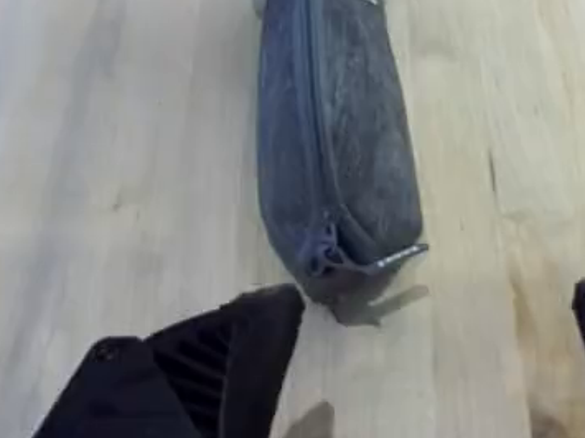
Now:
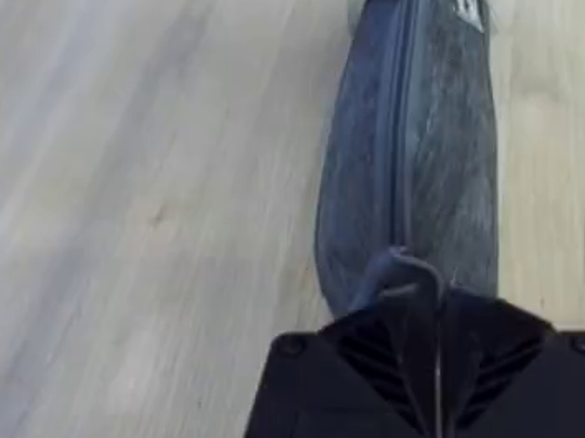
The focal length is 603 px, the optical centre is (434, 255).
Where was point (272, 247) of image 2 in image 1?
[224, 216]
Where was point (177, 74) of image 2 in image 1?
[105, 74]
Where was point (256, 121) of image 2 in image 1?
[187, 107]
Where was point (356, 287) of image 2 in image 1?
[303, 236]
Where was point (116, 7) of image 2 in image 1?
[31, 17]
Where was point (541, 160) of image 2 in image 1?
[445, 110]
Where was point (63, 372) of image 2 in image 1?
[61, 347]
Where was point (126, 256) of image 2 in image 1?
[94, 242]
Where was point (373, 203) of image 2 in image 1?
[307, 162]
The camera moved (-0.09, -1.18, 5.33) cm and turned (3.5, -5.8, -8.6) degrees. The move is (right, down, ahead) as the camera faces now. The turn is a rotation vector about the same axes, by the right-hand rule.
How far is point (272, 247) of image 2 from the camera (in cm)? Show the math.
In image 1: (224, 216)
Lens distortion: small
Corrected for the turn = (224, 216) rotated by (-3.5, 5.8, 8.6) degrees = (296, 228)
Parallax in x = 296 - 272 = 24 px
Pixels from centre = 296 - 434 = -138 px
Depth = (focal length * move right - pixels from centre * move ahead) / parallax = (603 * (-0.09) - (-138) * 5.33) / 24 = (-54.27 - (-735.54)) / 24 = 681.27 / 24 = 28.4 cm
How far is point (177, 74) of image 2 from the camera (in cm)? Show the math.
In image 1: (105, 74)
Lens distortion: small
Corrected for the turn = (105, 74) rotated by (-3.5, 5.8, 8.6) degrees = (211, 81)
Parallax in x = 211 - 177 = 34 px
Pixels from centre = 211 - 434 = -223 px
Depth = (focal length * move right - pixels from centre * move ahead) / parallax = (603 * (-0.09) - (-223) * 5.33) / 34 = (-54.27 - (-1188.59)) / 34 = 1134.32 / 34 = 33.4 cm
